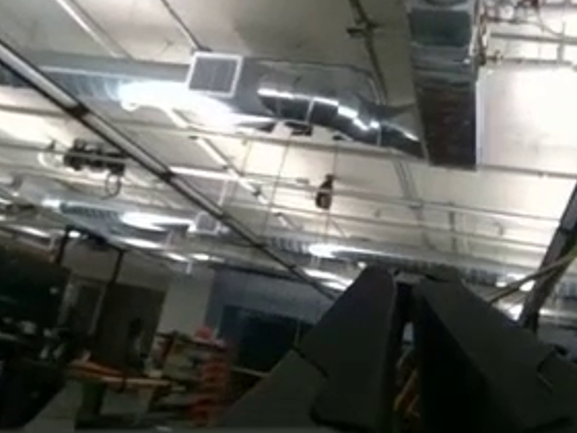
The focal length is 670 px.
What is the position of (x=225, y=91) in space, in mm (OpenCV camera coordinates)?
(-316, -639, 3416)

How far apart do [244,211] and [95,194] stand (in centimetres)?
111.3

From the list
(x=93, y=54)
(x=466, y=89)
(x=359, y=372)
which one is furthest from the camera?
(x=93, y=54)

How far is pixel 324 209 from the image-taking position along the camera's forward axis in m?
5.054

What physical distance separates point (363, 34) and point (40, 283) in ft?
7.483

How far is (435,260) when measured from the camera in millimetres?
5120

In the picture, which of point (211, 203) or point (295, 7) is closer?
point (295, 7)

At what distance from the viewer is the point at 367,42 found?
3.281 meters

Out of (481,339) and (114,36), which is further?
(114,36)

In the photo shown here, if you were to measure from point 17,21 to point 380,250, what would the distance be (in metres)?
2.934

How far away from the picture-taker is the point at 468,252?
5076 millimetres

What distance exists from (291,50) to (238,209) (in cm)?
186.6

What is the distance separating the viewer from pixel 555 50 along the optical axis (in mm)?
2933

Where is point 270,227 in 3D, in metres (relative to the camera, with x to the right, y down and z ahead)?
(-0.125, 0.081, 5.172)

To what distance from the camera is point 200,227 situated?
196.91 inches

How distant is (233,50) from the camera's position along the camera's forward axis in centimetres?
365.0

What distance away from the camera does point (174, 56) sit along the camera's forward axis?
3831 millimetres

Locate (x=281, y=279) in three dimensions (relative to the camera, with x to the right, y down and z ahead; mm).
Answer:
(-44, 457, 4981)

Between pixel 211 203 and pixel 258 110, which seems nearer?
pixel 258 110

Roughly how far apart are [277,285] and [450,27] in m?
2.840

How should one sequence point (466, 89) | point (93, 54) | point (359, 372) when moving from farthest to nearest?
point (93, 54), point (466, 89), point (359, 372)

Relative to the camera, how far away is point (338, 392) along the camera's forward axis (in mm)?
64

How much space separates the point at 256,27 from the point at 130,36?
2.608ft
